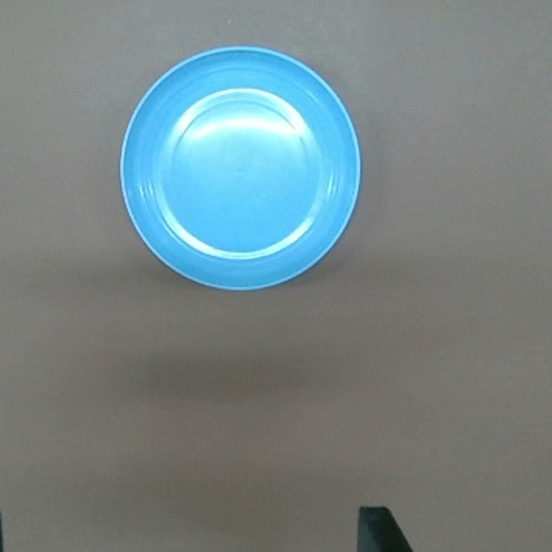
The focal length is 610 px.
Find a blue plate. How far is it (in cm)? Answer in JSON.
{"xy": [240, 153], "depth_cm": 51.3}
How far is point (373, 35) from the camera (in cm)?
49.4
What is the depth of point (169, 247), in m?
0.52
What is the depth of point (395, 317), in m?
0.54
